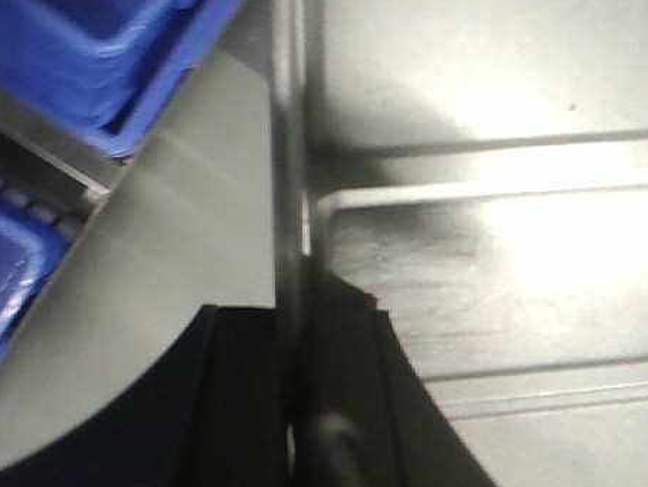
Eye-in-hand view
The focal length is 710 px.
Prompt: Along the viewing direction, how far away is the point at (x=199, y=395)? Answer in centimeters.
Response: 8.5 centimeters

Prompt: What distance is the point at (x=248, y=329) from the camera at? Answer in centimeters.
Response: 10.3 centimeters

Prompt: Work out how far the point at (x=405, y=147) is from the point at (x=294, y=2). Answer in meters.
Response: 0.031 meters

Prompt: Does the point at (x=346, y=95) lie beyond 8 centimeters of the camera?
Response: yes

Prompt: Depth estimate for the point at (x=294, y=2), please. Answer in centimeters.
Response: 11.2 centimeters

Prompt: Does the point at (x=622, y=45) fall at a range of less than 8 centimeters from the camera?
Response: no

